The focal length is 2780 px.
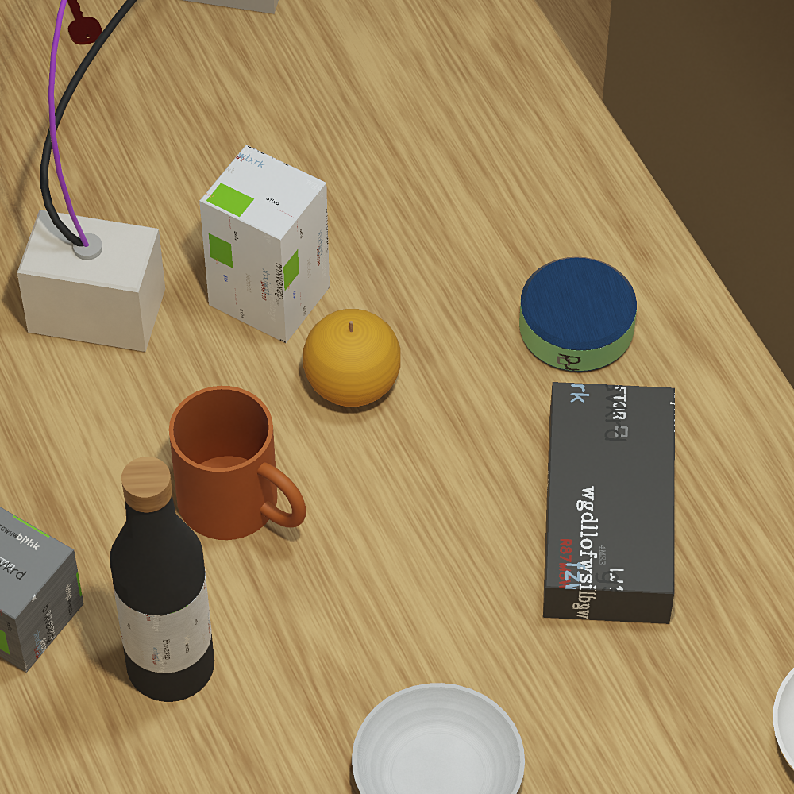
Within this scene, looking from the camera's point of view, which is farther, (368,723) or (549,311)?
(549,311)

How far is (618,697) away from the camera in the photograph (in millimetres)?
1881

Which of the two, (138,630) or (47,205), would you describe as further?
(47,205)

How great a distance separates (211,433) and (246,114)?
327 millimetres

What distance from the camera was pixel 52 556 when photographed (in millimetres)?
1859

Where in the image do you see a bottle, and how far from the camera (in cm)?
[160, 589], 176.2 cm

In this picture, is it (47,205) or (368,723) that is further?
(47,205)

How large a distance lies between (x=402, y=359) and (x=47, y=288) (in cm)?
26.3

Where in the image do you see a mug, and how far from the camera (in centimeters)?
(227, 442), 197.3 centimeters

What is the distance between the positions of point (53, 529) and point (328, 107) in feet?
1.42

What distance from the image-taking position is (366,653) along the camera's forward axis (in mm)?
1900

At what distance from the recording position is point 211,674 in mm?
1889

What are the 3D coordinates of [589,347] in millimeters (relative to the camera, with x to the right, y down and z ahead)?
(139, -36, 2008)

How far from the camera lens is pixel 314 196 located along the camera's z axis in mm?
1970

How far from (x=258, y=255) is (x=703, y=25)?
3.181ft

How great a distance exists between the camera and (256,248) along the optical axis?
6.472ft

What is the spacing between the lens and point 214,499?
1909 millimetres

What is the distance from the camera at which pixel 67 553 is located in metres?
1.86

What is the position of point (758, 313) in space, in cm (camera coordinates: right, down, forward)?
(38.3, -8.9, 294.7)
